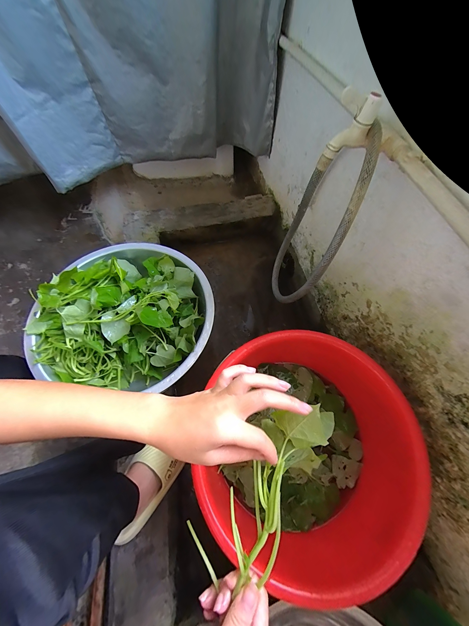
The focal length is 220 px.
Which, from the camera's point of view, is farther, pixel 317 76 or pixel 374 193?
pixel 317 76

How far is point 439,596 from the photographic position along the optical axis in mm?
427

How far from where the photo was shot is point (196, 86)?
74.8 centimetres

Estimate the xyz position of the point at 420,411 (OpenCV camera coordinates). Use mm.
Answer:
(338, 179, 408)

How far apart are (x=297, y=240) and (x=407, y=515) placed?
0.72m

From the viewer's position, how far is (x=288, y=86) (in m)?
0.69

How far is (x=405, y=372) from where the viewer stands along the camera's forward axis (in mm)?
428

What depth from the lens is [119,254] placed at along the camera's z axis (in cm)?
63.5

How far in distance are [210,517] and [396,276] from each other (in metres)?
0.48

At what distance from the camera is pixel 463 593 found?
383mm

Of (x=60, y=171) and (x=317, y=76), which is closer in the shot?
(x=317, y=76)

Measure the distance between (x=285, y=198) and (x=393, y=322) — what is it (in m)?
0.60

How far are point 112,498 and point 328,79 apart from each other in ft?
3.00

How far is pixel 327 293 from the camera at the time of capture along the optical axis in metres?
0.66

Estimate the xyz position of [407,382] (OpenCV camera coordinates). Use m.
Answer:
(0.328, 0.132, 0.425)

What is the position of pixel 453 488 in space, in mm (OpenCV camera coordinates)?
(362, 289, 371)

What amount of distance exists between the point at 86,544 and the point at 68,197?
1.23 metres

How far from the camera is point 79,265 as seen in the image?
23.94 inches

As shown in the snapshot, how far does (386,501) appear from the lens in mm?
354

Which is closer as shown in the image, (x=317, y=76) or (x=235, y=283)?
(x=317, y=76)

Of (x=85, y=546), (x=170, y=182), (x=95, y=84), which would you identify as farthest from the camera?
(x=170, y=182)

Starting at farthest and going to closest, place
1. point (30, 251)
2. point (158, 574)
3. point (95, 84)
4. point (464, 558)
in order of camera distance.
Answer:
point (30, 251) > point (95, 84) > point (158, 574) > point (464, 558)

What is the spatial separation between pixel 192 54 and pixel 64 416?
1.01 meters
